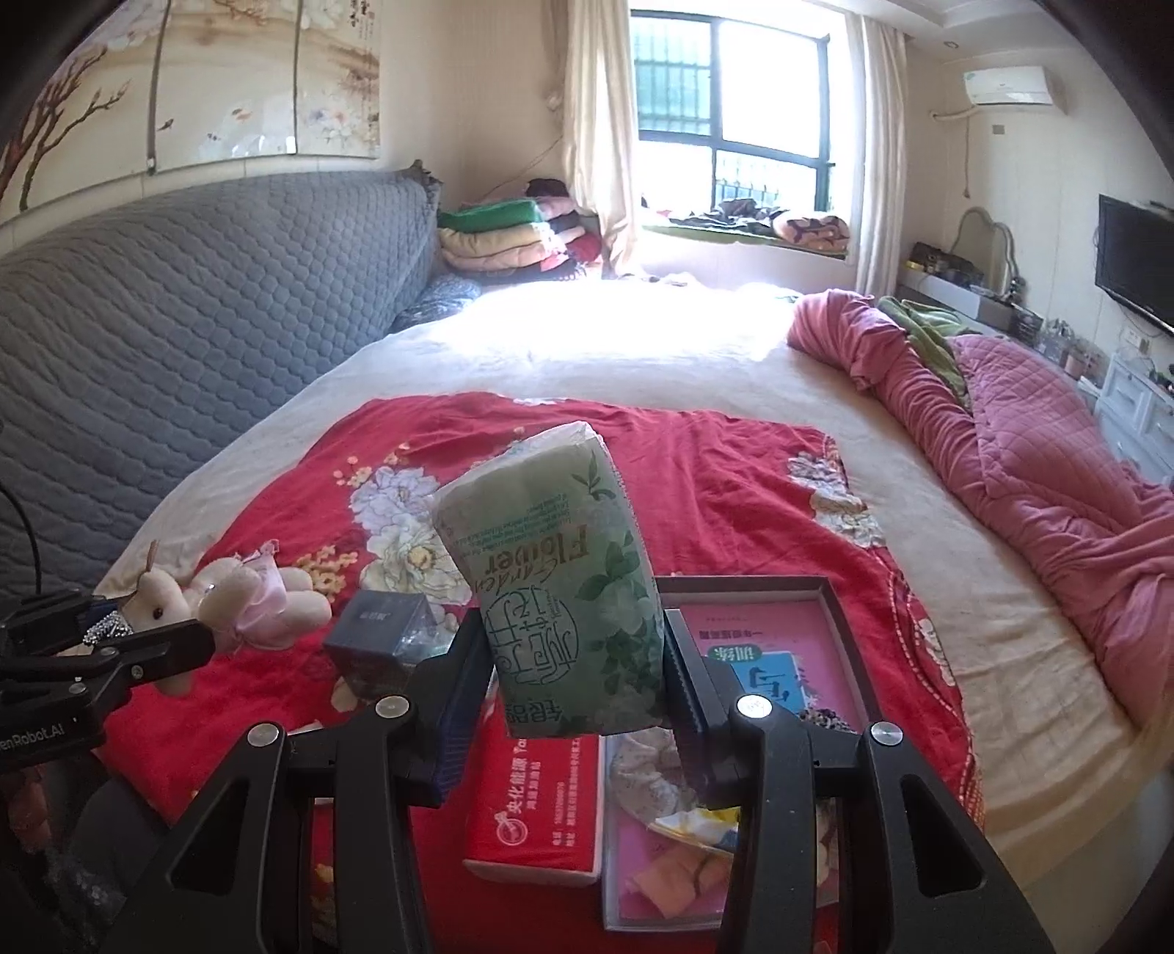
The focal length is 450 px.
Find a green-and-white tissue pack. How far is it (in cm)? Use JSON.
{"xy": [540, 528], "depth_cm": 10.5}
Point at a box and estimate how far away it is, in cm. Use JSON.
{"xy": [536, 823], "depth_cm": 19.9}
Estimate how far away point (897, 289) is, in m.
2.259
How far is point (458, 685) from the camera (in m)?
0.086
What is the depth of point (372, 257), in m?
1.206
